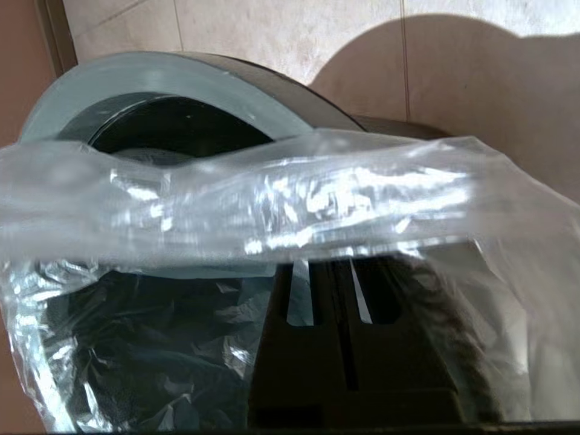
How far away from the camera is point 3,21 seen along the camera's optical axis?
25.04 inches

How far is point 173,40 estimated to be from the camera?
1.750 feet

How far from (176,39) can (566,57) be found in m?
0.451

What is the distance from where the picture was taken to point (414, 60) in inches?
13.08

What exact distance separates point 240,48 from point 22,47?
45.1cm

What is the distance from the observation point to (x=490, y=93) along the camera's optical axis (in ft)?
1.003

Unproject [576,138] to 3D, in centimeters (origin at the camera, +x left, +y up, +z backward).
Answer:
(-20.9, 5.8, -28.0)

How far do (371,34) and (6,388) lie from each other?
2.620 ft

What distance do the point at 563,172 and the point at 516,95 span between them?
6.9 centimetres

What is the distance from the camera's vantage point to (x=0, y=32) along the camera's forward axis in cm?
63.4

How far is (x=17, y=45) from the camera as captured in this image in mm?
653

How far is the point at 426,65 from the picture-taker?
12.88 inches

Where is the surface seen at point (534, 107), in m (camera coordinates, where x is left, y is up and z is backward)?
(-0.185, 0.083, -0.291)

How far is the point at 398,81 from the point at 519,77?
96 mm

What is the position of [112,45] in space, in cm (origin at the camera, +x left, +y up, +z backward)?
(28.9, 28.0, -63.0)

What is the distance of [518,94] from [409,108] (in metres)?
0.086

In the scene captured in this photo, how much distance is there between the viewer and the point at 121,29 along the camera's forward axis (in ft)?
1.978

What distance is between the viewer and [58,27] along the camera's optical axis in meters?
0.685
